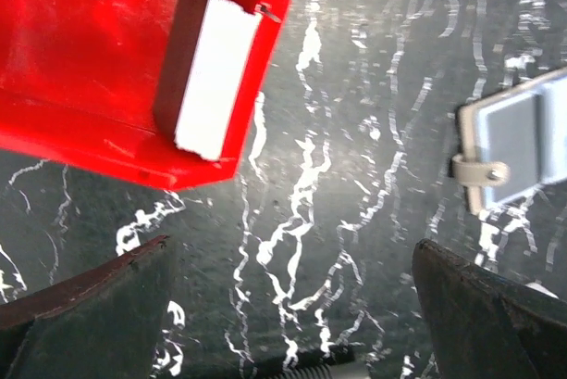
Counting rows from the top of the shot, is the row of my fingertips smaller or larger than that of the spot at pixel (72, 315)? smaller
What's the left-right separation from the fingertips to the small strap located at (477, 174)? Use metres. right 0.149
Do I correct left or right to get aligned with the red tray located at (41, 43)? left
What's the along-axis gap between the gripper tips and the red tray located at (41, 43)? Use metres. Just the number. 0.141
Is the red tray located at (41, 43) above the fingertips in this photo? yes
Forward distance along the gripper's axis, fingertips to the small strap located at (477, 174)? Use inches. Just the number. 5.6
